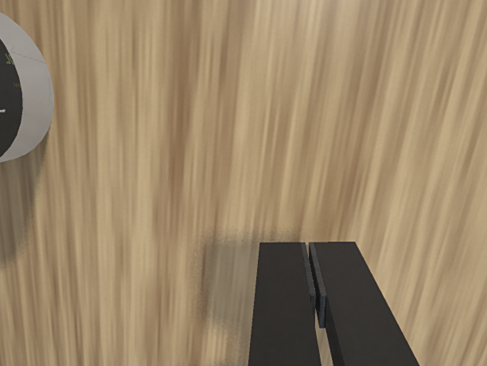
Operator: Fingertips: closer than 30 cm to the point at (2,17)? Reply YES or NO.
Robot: YES
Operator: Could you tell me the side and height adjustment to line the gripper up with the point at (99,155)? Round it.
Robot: left: 7 cm, up: 3 cm
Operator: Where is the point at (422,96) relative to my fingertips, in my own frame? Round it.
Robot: right: 3 cm, up: 5 cm, forward: 1 cm
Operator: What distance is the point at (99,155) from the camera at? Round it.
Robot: 12 cm
